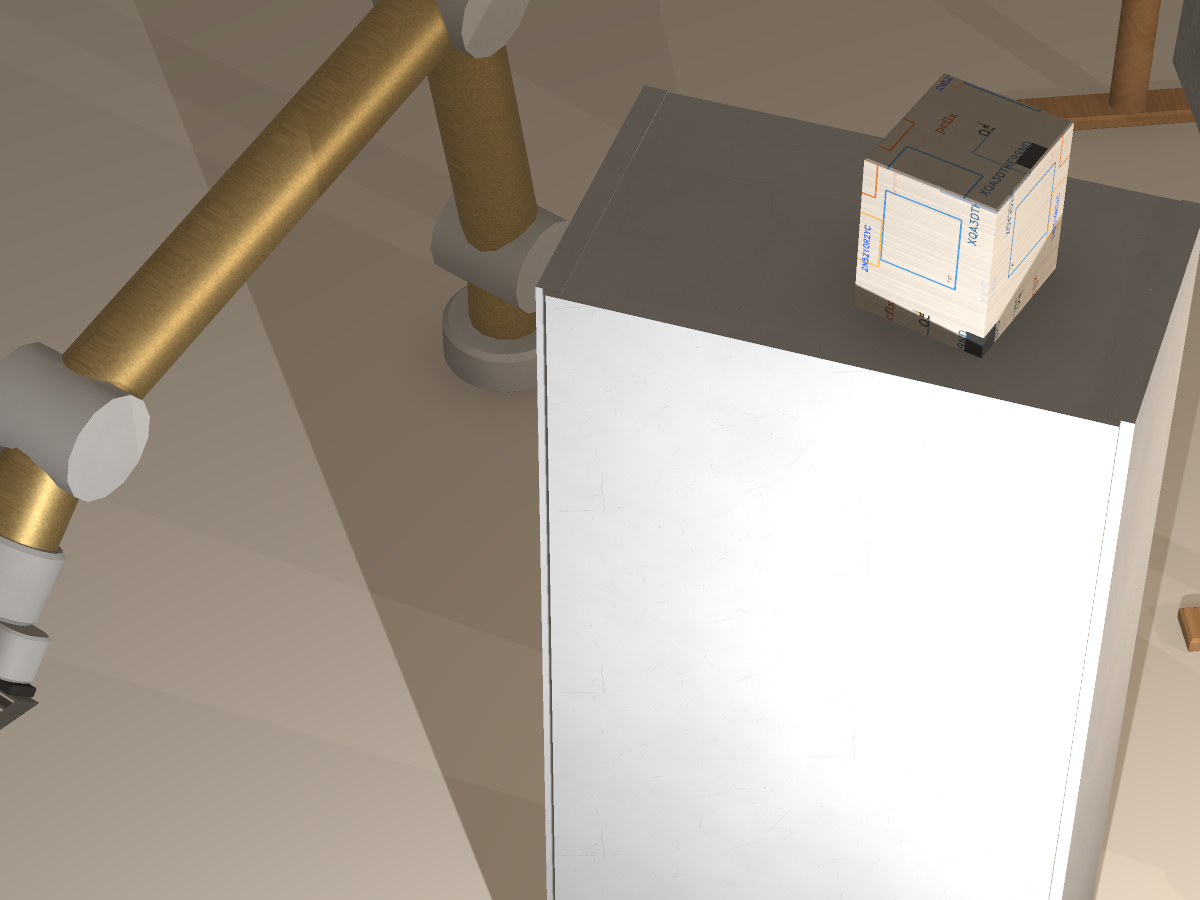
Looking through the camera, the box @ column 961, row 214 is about 5ft away.
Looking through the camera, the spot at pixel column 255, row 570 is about 7ft away.
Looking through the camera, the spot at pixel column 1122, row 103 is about 8ft away.
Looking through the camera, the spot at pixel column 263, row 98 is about 8ft away.
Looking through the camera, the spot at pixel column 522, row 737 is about 7ft away.
